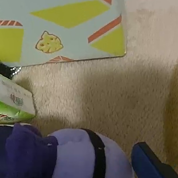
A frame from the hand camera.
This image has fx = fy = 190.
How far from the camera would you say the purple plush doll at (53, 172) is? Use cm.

9.4 cm

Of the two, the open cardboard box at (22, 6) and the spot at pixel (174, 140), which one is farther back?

The spot at pixel (174, 140)

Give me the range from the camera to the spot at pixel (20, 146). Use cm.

9.0 cm

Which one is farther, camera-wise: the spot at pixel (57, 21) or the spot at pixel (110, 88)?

The spot at pixel (110, 88)

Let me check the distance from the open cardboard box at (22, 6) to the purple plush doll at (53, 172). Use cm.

10.7 cm

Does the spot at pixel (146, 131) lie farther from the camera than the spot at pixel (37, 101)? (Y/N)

N

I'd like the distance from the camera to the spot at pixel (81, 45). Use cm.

16.0 cm

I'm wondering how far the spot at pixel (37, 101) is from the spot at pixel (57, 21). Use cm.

7.9 cm

